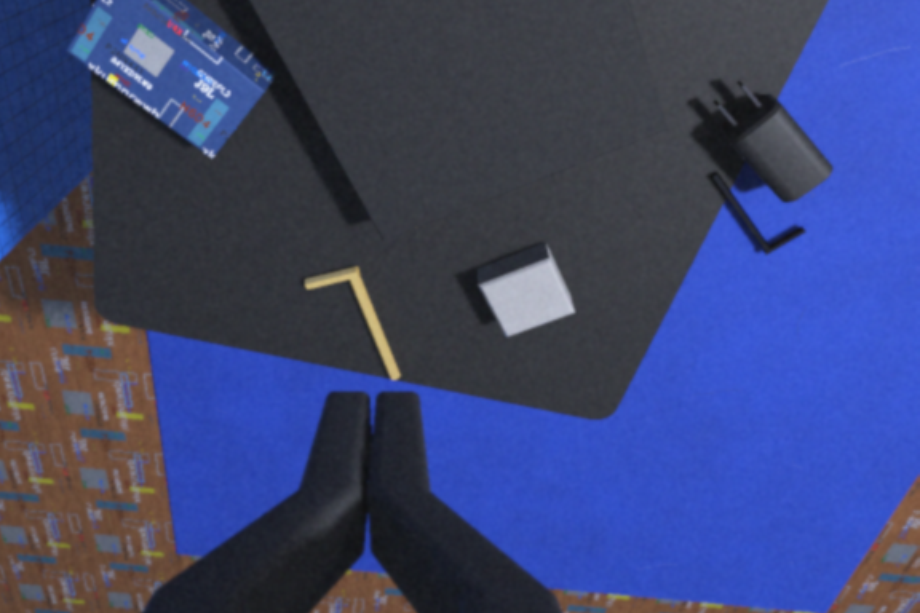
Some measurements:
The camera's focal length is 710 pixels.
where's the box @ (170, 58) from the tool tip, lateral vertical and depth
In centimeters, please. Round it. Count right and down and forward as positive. -10, -3, 21
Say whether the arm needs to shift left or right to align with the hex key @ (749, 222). right
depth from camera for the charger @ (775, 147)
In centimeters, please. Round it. 33
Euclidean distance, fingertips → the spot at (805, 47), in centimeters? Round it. 30
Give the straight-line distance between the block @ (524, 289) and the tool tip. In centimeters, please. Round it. 25
